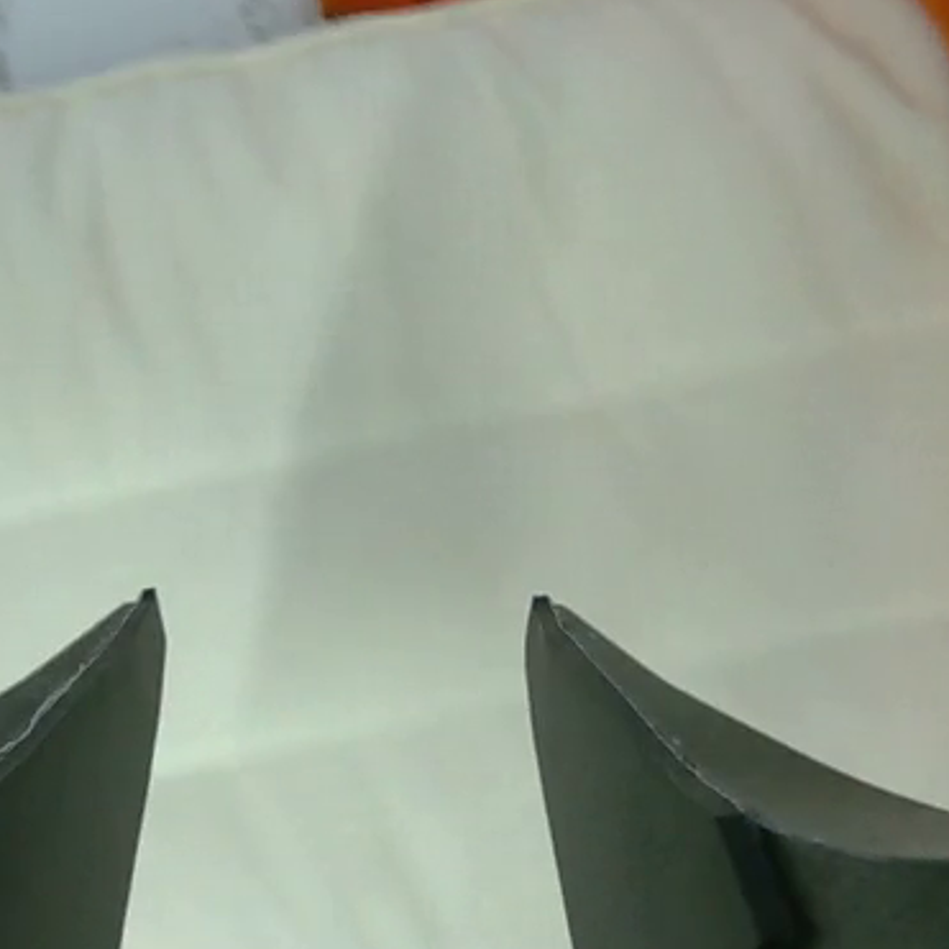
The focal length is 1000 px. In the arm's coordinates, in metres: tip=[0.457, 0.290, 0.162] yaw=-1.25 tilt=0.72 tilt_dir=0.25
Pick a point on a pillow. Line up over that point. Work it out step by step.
Pillow: at (604, 292)
Going straight down, the gripper lands at: (322, 538)
Gap right in the image ≈ 0.064 m
Gap up in the image ≈ 0.053 m
Image right, in the arm's axes = (cos(yaw), sin(yaw)) = (cos(-1.25), sin(-1.25)) = (0.315, -0.949)
Image up, in the arm's axes = (-sin(yaw), cos(yaw)) = (0.949, 0.315)
Move = gap right × image right + gap up × image up = 0.064 × (0.315, -0.949) + 0.053 × (0.949, 0.315) = (0.070, -0.044) m
New position = tip + move = (0.457, 0.290) + (0.070, -0.044) = (0.527, 0.246) m
Length of the move = √(0.070² + (-0.044)²) = 0.083 m
Lined up before moving (within 0.02 m)? 0.083 ≥ 0.02, so no
